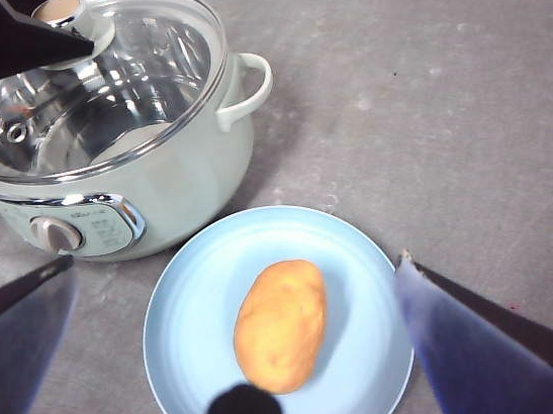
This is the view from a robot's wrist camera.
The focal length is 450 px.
The location of the potato at (280, 326): how do I move the lid at (66, 120) there, using the camera's left/right, up/down and forward/back?
a: 8 in to the right, 6 in up, 7 in back b: 8 in to the right, 6 in down, 7 in back c: 8 in to the left, 6 in down, 7 in back d: 8 in to the left, 6 in up, 7 in back
b
Which side of the image would the lid move toward on its way to the plate at (356, 383), the left or the right?
a: right b: left
a
Tell me whether the lid has to head closer to the camera or farther from the camera to reach the plate at (356, 383).
a: farther b: closer
b
Relative to where the plate at (356, 383) is in the frame, is the lid up or down?
a: down b: up
b
Is the potato narrow enough for a parallel gripper with a 1 in stroke?
a: Yes b: No
b
